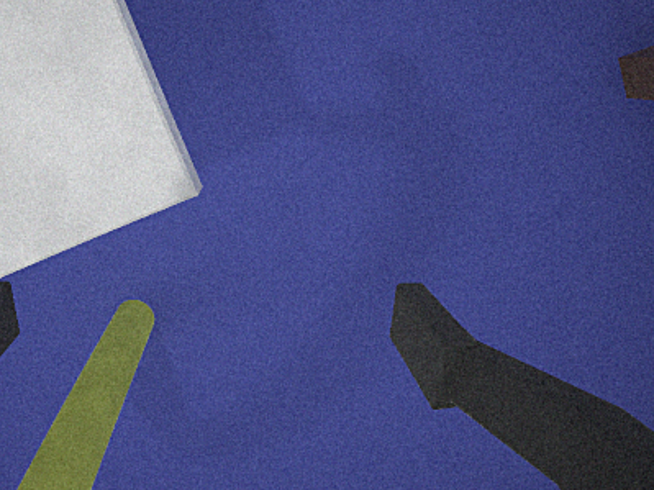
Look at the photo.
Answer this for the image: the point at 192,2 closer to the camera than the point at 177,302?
Yes
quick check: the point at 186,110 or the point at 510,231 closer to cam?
The point at 186,110
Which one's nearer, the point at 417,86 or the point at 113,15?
The point at 113,15
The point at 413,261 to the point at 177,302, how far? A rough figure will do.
0.53m
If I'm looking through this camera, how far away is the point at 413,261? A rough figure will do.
1.04m
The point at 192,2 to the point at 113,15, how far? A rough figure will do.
0.70m
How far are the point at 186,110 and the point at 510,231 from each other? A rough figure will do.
0.78m
